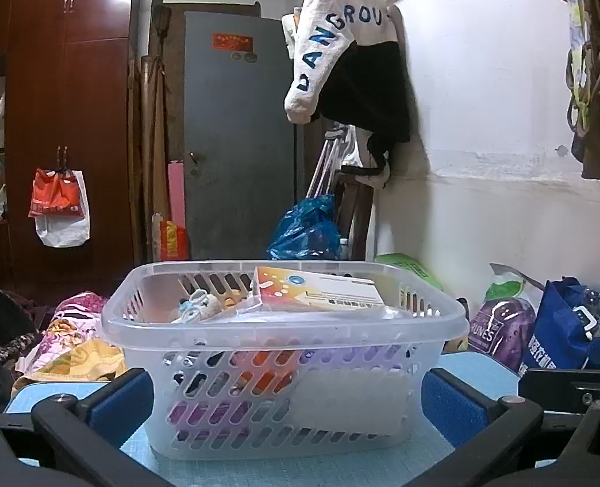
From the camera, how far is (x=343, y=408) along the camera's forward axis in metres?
0.329

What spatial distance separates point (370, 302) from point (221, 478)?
0.212 meters

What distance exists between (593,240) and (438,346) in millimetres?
733

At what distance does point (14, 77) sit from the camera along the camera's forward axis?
2007 mm

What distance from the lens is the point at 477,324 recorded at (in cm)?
105.9

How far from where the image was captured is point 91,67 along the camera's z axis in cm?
215.1

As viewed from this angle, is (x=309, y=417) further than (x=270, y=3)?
No

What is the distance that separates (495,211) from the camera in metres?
1.131

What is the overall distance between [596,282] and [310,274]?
0.755 meters

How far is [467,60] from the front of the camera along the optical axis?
3.872 feet

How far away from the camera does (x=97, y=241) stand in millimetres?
2338

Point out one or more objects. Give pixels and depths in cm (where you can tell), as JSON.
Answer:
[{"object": "flat box", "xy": [321, 296], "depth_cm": 39.5}, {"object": "clear plastic basket", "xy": [287, 362]}, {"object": "light blue desk", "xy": [470, 373]}]

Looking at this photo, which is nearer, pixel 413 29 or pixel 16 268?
pixel 413 29

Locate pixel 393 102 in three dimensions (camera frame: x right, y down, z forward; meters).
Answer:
(0.341, -0.515, 1.478)

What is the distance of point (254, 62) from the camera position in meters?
2.744

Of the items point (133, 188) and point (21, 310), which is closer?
point (21, 310)

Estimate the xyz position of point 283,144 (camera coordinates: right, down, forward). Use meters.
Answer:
(-0.111, -0.689, 2.927)

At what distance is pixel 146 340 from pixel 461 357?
1.389 feet
